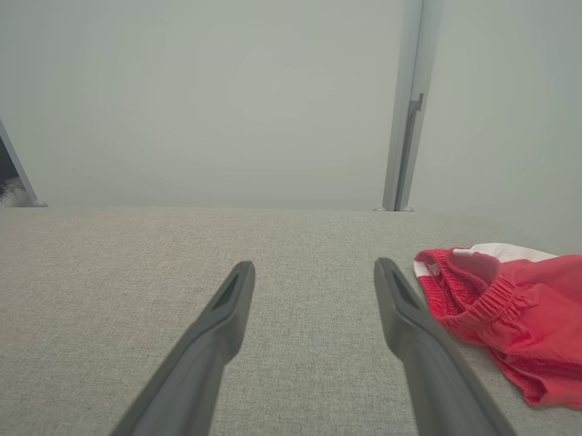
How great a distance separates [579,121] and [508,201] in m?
0.221

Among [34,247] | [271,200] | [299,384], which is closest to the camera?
[299,384]

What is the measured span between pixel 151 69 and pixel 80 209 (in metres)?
0.351

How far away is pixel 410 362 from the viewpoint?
0.072 metres

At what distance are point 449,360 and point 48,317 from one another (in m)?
0.314

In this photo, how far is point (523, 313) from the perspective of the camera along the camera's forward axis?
19.6 centimetres

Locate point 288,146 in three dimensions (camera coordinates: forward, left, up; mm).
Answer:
(707, 6, 167)

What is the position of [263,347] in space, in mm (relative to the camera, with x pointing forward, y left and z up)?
(223, 20, -95)

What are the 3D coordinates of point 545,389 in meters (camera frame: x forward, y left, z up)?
(0.176, -0.162, -0.109)

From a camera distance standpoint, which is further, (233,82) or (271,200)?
(271,200)

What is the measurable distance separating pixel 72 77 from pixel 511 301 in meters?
0.869

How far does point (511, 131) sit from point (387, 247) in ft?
1.758

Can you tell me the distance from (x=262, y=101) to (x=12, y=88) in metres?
0.572

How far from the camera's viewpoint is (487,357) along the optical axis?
0.671 feet

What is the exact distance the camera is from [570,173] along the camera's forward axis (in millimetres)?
654

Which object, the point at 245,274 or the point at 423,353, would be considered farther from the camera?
the point at 245,274

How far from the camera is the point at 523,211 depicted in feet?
2.352

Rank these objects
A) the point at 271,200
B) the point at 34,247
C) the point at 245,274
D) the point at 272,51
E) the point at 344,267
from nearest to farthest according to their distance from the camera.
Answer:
the point at 245,274 < the point at 344,267 < the point at 34,247 < the point at 272,51 < the point at 271,200

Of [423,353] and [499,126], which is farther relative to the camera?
[499,126]

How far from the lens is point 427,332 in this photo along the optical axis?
0.236 feet

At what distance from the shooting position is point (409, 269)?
29.1 centimetres

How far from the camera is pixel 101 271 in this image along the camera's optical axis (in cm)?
31.4

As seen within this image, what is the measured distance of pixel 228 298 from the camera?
0.089 meters
